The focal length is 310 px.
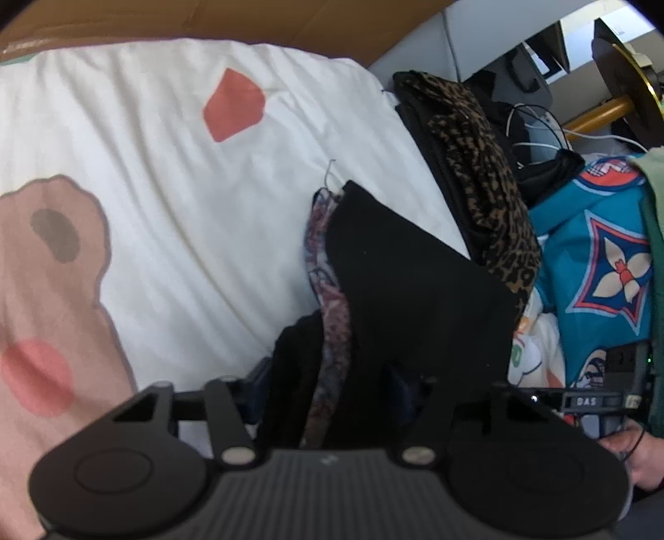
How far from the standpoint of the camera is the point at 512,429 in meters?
0.061

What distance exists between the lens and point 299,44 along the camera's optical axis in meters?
0.261

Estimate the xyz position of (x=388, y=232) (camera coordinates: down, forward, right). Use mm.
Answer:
(-39, 207, 41)

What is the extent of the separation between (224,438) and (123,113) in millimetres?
205

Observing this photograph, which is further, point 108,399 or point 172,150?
point 172,150

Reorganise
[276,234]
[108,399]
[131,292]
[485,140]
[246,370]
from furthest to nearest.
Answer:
1. [485,140]
2. [276,234]
3. [246,370]
4. [131,292]
5. [108,399]

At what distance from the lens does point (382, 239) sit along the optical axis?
0.203 meters

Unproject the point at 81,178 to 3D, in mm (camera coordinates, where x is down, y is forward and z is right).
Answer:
(-62, 120, -140)

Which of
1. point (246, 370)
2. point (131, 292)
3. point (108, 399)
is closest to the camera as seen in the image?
point (108, 399)

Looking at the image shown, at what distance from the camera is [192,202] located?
0.162 meters

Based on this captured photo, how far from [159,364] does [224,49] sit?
10.17 inches

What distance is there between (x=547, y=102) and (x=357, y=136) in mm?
853

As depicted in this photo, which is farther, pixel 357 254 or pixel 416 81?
pixel 416 81

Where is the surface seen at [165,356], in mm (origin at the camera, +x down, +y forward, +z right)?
(33, 129, -79)

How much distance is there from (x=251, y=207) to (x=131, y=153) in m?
0.088

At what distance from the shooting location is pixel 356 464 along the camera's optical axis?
0.181 feet

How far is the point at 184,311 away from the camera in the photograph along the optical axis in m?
0.142

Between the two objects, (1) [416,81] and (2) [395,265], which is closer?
(2) [395,265]

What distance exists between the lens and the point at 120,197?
0.440ft

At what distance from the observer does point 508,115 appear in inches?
21.03

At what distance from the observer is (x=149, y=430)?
60 millimetres

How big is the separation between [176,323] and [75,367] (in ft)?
0.191

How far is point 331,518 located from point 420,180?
31.0 cm
